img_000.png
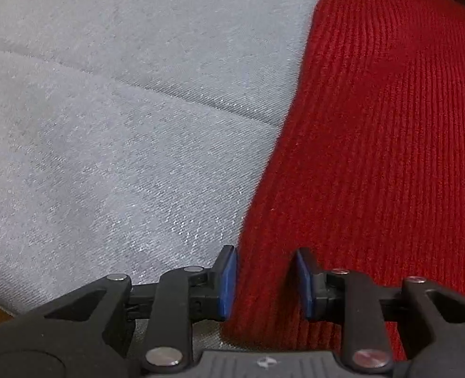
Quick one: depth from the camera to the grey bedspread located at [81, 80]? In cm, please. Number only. 19.7
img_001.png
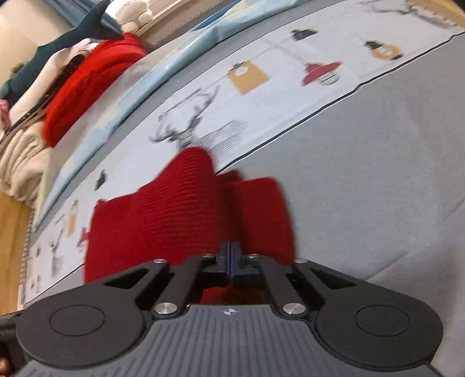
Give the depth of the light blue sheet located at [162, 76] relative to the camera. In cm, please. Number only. 55.5
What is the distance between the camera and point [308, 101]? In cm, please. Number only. 26.8
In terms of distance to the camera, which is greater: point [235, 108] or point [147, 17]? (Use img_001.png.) point [147, 17]
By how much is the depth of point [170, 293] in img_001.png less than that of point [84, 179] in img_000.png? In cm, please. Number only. 11.0
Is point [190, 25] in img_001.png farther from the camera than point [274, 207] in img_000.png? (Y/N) Y
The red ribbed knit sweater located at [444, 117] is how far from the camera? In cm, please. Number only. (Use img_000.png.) 21.1
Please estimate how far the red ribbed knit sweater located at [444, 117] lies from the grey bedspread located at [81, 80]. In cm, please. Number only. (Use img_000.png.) 24.4
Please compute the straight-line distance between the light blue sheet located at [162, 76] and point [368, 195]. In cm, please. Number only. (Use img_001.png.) 61.4
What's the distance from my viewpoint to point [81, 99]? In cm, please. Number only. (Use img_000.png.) 19.2
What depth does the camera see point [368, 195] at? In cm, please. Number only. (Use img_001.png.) 18.0
